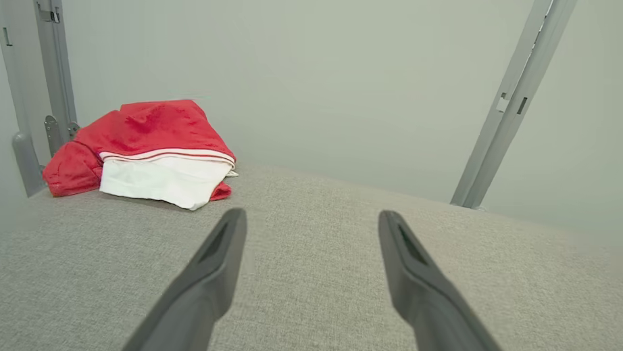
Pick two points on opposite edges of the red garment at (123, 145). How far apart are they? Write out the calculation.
True size ~ 19.6 cm
Opposite edges: (53, 157), (214, 130)
Size in pixels = sqrt((214 - 53)**2 + (157 - 130)**2) = 163 px
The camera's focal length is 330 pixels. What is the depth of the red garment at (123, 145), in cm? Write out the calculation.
Depth = focal length * true size / size in pixels = 330 * 19.6 / 163 = 39.7 cm
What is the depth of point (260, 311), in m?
0.249
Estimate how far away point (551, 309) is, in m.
0.295
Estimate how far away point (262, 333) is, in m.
0.234
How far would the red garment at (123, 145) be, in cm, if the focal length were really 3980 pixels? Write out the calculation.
Depth = focal length * true size / size in pixels = 3980 * 19.6 / 163 = 478.6 cm
